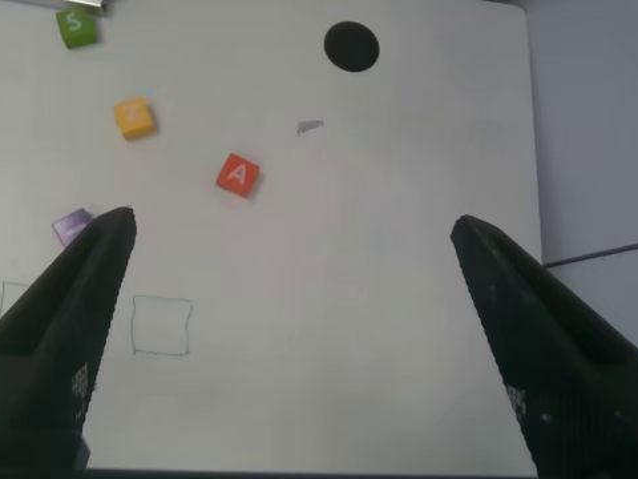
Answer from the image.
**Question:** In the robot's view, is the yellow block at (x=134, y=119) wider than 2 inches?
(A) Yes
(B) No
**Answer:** (B)

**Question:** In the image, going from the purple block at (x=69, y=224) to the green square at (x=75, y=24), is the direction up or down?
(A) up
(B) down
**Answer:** (A)

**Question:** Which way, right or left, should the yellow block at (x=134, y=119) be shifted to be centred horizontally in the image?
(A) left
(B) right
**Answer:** (B)

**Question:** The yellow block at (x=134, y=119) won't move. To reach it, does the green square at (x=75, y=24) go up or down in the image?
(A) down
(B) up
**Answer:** (A)

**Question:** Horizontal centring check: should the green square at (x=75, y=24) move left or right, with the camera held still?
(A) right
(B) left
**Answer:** (A)

